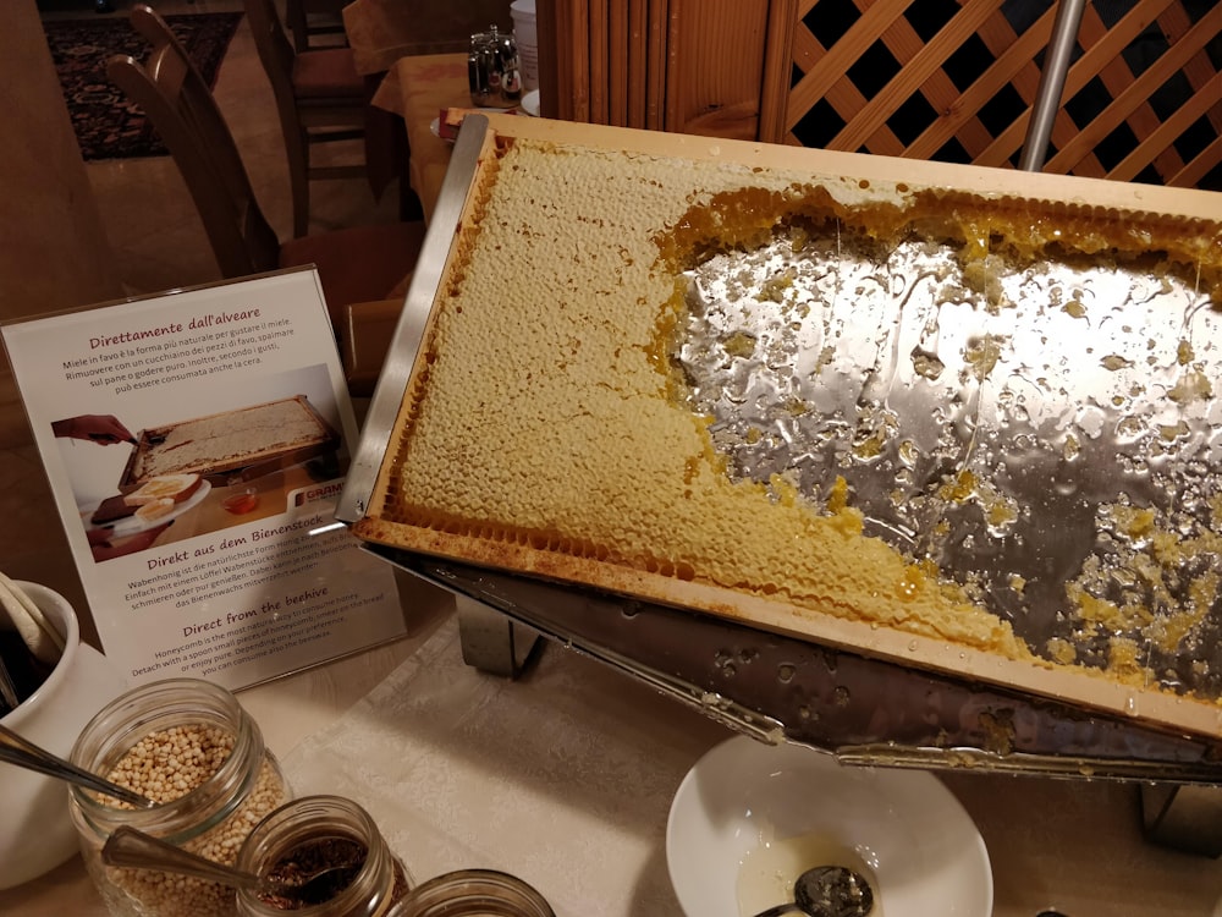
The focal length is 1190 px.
Of the metal spoon near (x=216, y=872) and the salt shaker near (x=494, y=70), the one nearer the lens is the metal spoon.
In this image, the depth of the metal stand leg near (x=493, y=638) is roughly 0.593 metres.
